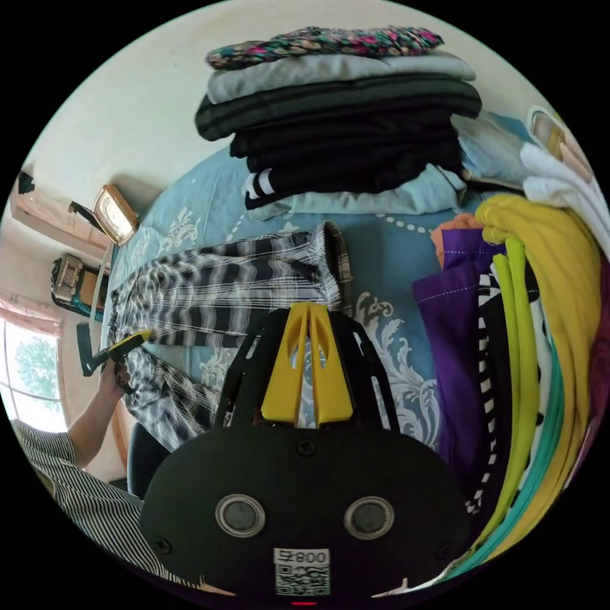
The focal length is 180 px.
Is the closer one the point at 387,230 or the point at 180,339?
the point at 387,230

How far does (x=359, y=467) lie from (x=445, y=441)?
0.541 ft

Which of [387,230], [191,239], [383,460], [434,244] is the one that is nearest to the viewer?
[383,460]

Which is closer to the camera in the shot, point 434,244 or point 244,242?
point 434,244

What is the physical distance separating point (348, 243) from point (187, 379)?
0.351 meters

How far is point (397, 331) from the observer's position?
0.182m

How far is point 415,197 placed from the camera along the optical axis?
0.607 feet

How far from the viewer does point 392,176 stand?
0.598 ft

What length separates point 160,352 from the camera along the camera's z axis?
0.328 metres

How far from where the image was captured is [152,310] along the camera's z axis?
374 millimetres

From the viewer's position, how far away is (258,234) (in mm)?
280

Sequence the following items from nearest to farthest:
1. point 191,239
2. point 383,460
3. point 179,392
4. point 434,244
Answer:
point 383,460 → point 434,244 → point 179,392 → point 191,239

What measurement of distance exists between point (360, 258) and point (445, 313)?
12.1 centimetres

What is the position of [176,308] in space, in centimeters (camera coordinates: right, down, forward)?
(-28.0, -0.4, 32.5)

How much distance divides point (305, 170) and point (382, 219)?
0.120 meters

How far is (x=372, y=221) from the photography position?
0.217m

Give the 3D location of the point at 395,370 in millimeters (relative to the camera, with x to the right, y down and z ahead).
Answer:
(97, 65, 175)

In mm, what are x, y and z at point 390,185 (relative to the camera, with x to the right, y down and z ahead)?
(115, -172, 197)

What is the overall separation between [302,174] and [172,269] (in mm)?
382

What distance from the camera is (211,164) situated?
42.2 centimetres

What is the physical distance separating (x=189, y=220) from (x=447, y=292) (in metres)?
0.565

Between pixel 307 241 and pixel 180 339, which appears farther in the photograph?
pixel 180 339

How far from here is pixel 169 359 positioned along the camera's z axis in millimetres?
308
